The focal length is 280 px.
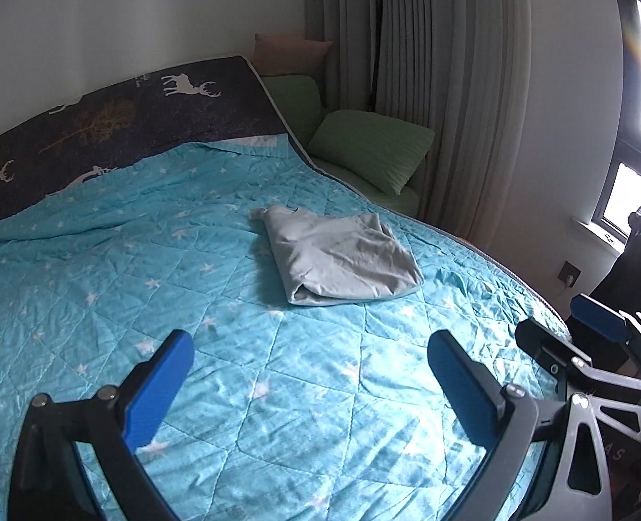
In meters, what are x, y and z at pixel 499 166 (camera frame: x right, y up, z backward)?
(0.656, 0.337, -0.818)

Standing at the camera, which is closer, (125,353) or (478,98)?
(125,353)

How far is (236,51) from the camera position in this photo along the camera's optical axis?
107.5 centimetres

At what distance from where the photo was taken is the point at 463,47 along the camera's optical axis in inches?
27.77

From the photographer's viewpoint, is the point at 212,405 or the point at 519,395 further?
the point at 212,405

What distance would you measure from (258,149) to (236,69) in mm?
513

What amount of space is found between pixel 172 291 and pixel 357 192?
26.74 inches

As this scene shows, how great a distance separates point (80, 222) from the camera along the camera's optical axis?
558 mm

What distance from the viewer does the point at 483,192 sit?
926mm

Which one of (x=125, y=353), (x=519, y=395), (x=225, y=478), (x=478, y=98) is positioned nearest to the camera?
(x=519, y=395)

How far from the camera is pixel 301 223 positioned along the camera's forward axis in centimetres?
48.9

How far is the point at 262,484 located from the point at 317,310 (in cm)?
22.9

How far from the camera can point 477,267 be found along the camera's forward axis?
0.507 meters

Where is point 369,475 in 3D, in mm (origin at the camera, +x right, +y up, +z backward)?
(45, -189, -188)

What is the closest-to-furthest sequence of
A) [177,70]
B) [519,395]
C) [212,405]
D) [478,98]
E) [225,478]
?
[519,395] → [225,478] → [212,405] → [478,98] → [177,70]

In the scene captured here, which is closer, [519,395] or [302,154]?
[519,395]

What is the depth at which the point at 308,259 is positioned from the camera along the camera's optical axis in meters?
0.404

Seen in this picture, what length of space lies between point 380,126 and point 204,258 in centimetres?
87.0

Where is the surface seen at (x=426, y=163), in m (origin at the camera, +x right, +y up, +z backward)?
(0.451, 0.409, -1.069)

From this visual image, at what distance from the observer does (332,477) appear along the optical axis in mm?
187

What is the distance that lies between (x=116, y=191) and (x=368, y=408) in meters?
0.837

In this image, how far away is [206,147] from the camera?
0.850 metres

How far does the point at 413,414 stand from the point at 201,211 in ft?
1.826
